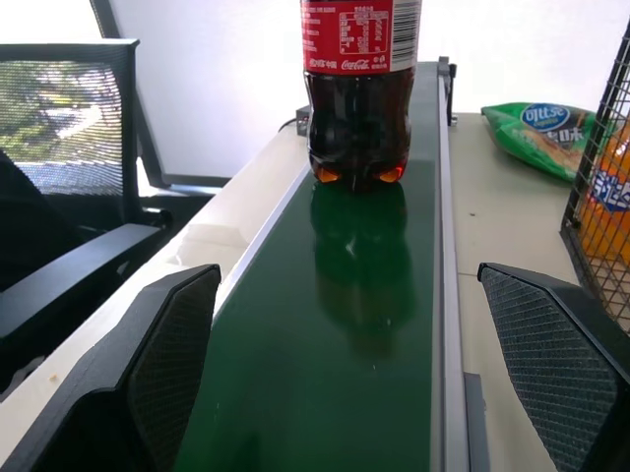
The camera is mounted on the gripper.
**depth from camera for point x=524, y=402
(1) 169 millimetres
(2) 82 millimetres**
(2) 82 millimetres

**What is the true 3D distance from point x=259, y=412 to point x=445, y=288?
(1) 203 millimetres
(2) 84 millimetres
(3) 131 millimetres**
(2) 84 millimetres

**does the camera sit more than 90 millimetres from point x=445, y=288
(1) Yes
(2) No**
(1) Yes

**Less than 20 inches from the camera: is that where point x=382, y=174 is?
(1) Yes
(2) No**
(1) Yes

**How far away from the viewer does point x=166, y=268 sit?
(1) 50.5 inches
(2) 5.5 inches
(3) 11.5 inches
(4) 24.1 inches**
(3) 11.5 inches

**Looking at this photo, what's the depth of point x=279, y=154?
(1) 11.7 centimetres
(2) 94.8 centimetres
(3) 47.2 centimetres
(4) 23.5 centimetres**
(3) 47.2 centimetres

